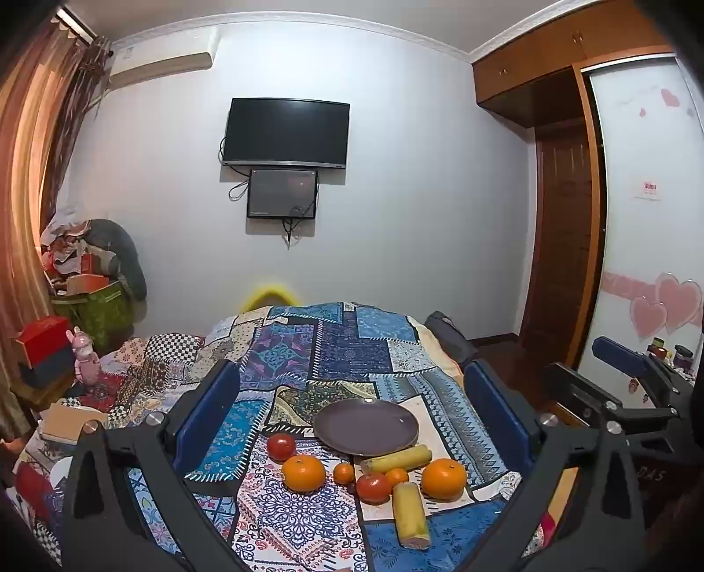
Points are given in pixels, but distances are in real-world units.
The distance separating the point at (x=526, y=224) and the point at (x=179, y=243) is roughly 2.70 m.
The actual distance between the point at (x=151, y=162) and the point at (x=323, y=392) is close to 1.69 m.
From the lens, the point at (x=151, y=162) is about 1.22 m away.
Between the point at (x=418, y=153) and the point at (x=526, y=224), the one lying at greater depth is the point at (x=526, y=224).
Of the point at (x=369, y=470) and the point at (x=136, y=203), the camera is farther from the point at (x=136, y=203).
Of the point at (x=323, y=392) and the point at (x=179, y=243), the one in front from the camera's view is the point at (x=323, y=392).
